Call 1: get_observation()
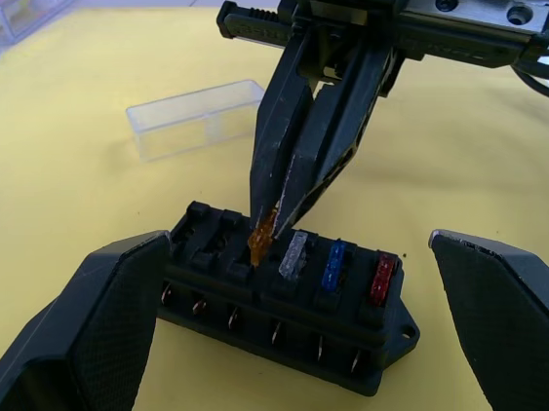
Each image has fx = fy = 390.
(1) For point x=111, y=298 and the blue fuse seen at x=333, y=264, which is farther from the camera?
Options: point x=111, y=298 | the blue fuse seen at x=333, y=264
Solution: the blue fuse seen at x=333, y=264
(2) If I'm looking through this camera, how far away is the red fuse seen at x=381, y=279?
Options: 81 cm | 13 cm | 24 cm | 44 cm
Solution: 13 cm
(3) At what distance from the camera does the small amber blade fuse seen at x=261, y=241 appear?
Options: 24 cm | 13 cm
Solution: 13 cm
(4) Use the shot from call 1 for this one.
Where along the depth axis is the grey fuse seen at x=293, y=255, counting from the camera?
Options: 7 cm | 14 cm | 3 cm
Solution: 14 cm
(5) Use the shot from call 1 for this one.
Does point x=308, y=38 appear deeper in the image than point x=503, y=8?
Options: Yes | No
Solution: Yes
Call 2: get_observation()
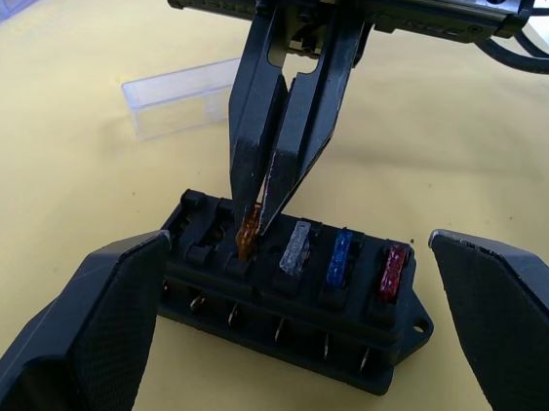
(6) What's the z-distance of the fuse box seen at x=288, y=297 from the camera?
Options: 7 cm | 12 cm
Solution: 12 cm
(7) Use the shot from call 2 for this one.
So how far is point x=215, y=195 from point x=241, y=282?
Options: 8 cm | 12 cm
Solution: 8 cm
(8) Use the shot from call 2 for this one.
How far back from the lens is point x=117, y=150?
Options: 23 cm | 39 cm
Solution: 23 cm
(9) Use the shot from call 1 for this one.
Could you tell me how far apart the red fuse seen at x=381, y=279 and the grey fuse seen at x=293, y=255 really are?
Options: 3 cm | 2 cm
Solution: 3 cm
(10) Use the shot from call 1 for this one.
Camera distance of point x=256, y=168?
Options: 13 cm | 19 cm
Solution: 13 cm
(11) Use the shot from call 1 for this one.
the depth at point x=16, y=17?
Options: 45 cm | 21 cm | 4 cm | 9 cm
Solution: 45 cm
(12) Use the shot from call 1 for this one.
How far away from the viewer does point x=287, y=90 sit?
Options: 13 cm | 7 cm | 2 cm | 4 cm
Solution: 13 cm
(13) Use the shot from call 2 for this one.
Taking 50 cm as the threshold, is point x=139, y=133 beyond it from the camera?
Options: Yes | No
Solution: No
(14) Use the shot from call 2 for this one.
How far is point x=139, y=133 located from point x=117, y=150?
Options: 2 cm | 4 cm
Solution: 2 cm
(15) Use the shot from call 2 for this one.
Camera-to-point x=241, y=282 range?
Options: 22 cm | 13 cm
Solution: 13 cm
